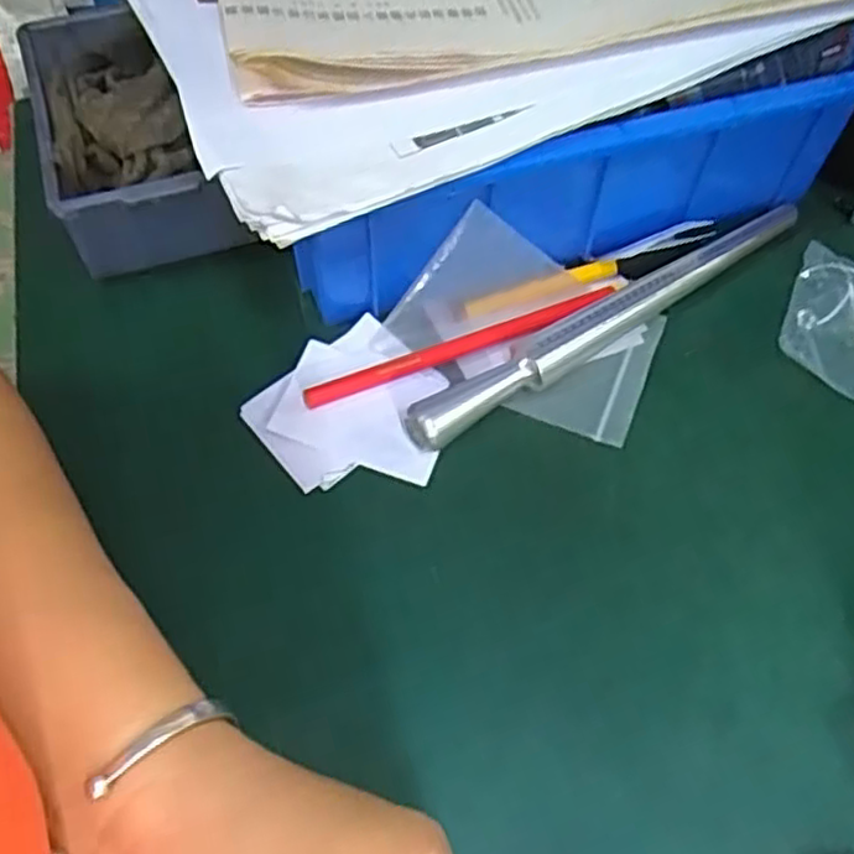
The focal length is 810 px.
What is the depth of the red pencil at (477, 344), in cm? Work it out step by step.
Edge pixels: (302, 399), (611, 293)
Actual size across the view ≈ 15.1 cm
Size in pixels = √((611 - 302)² + (399 - 293)²) = 327 px
Depth = focal length × actual size / size in pixels = 810 × 15.1 / 327 = 37.4 cm
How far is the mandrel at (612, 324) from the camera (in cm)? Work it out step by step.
Edge pixels: (409, 437), (795, 211)
Actual size across the view ≈ 21.1 cm
Size in pixels = √((795 - 409)² + (437 - 211)²) = 447 px
Depth = focal length × actual size / size in pixels = 810 × 21.1 / 447 = 38.2 cm
